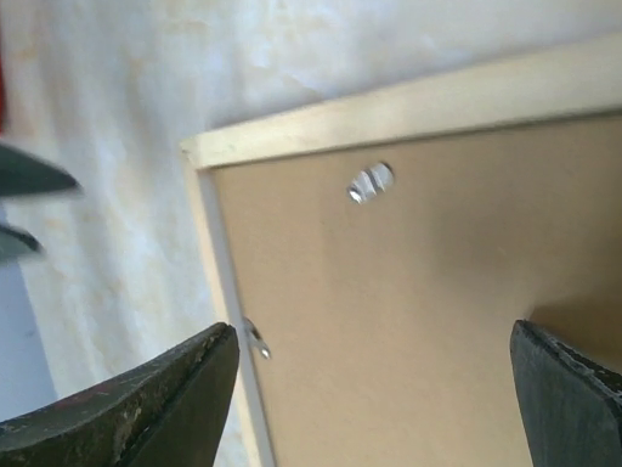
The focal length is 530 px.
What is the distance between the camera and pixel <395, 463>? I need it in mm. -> 208
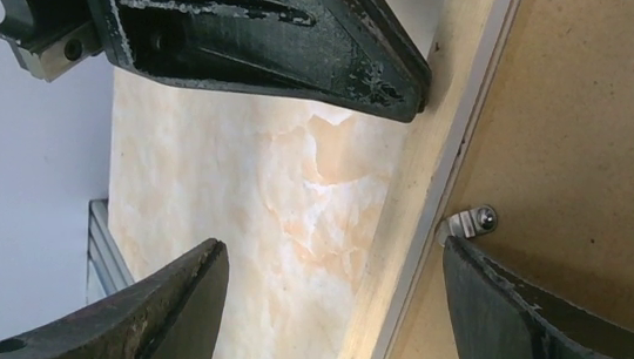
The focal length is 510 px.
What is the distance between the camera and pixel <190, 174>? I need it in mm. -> 340
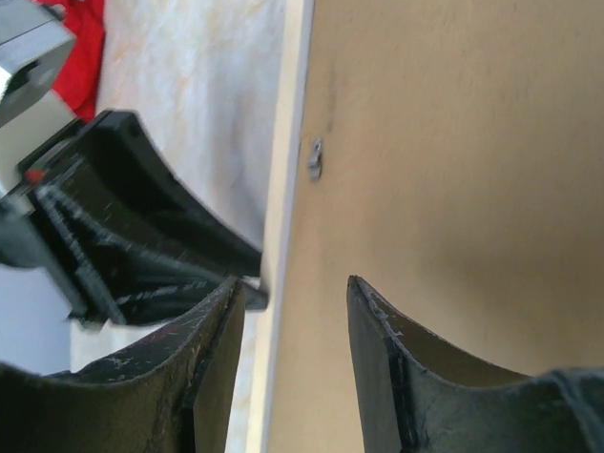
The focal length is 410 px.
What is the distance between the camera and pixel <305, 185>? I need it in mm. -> 223
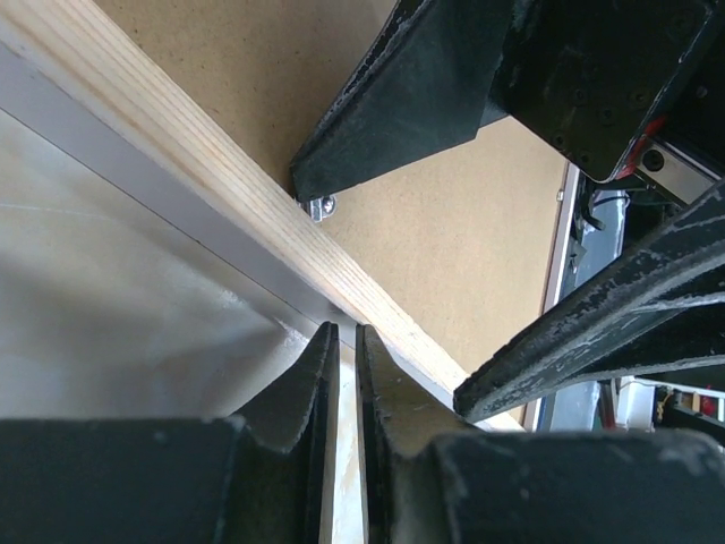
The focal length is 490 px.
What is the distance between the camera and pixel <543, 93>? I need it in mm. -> 144
